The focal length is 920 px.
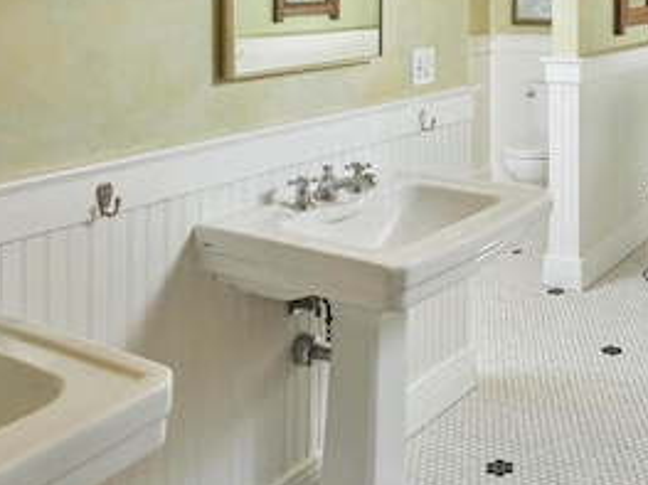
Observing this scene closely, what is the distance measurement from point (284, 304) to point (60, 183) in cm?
73

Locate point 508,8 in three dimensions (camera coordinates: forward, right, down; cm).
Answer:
(571, 118, -151)

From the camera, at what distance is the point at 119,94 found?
80.0 inches

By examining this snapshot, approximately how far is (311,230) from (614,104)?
8.41 ft

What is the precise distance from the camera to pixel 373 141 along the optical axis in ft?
8.89

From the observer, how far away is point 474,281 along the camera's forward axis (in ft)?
14.1

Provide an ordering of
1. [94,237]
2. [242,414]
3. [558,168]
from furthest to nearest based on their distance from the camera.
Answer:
1. [558,168]
2. [242,414]
3. [94,237]

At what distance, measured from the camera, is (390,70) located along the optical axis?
276 centimetres

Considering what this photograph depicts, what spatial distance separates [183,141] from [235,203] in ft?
0.73

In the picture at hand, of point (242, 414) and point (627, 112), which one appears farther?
point (627, 112)

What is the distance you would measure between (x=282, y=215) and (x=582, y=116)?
2.18m

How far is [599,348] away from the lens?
11.4 feet

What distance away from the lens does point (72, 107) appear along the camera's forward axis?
76.7 inches

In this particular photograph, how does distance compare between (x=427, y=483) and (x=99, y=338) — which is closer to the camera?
(x=99, y=338)

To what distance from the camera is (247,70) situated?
7.51 feet

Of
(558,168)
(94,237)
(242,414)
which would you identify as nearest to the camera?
(94,237)

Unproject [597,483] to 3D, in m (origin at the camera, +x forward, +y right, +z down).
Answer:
(2.57, 0.76, 0.67)

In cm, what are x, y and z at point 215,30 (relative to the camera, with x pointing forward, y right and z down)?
(222, -25, -50)

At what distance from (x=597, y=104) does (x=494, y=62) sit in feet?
5.77

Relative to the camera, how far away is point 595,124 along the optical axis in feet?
13.7

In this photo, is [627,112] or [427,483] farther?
[627,112]

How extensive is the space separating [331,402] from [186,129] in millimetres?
747

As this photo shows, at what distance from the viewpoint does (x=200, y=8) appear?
2.17 metres
